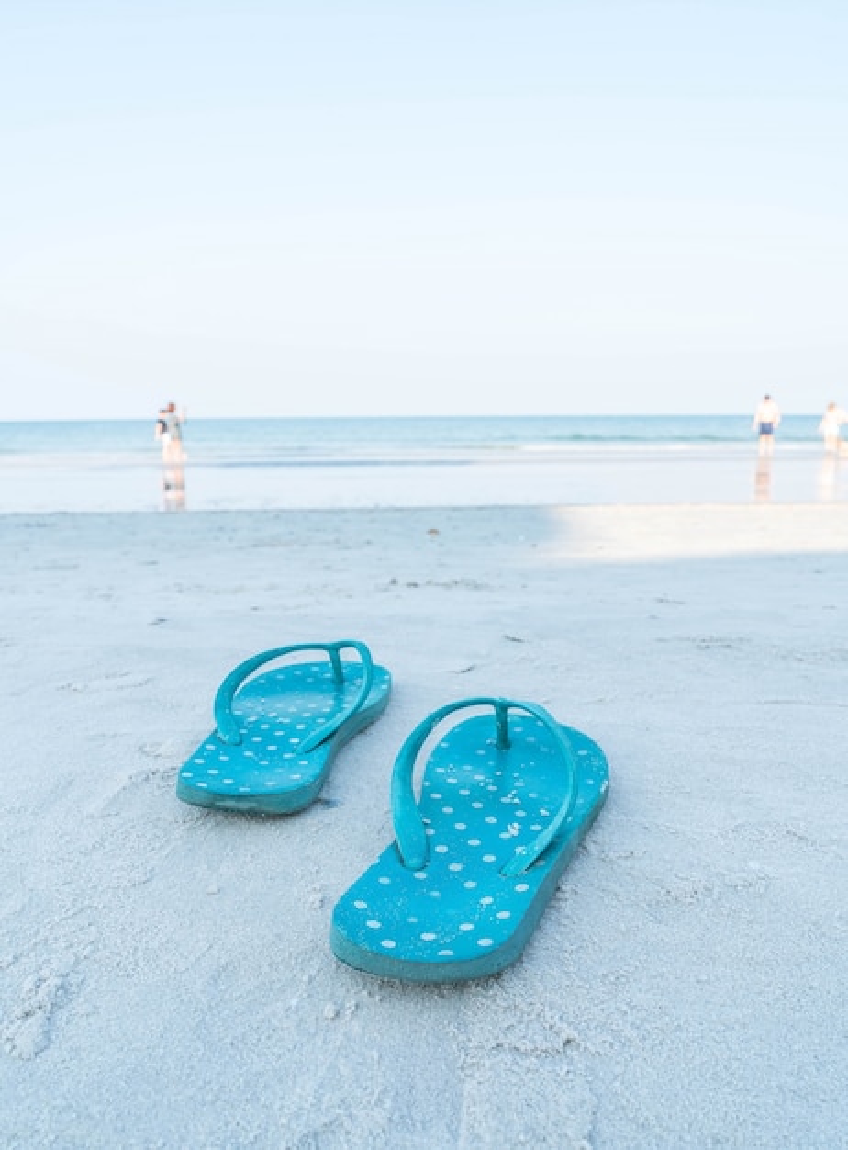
I want to know how far the spot at pixel (x=22, y=868) is from the camera. [inches] Answer in JSON.
=> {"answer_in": 21.7}
Can you tell how far the flip flop y-strap at pixel (x=410, y=805) is from the camera, in inches? Answer in JSON.
=> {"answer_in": 22.0}
Identify the one closer to the camera: the spot at pixel (x=358, y=811) or the spot at pixel (x=670, y=899). Answer in JSON.
=> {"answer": "spot at pixel (x=670, y=899)"}
